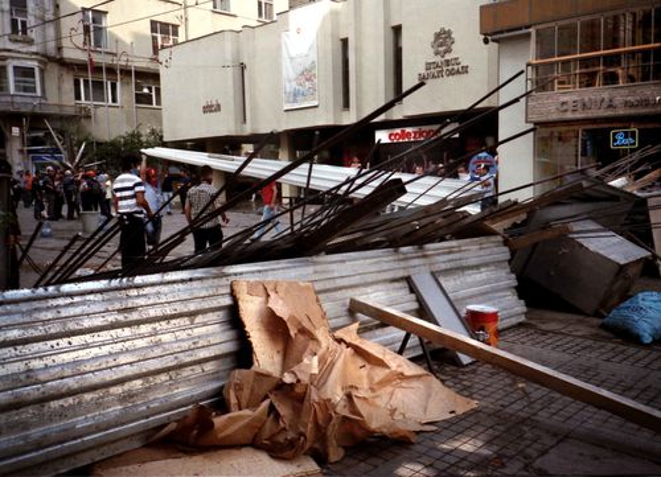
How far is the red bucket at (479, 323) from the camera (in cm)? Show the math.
Edge pixels: (486, 305), (486, 344)
Real span ≈ 32.4 cm
Apparent span = 344 - 305 = 39 px
Focal length ≈ 560 px
Depth = focal length × real span / apparent span = 560 × 32.4 / 39 = 465.2 cm
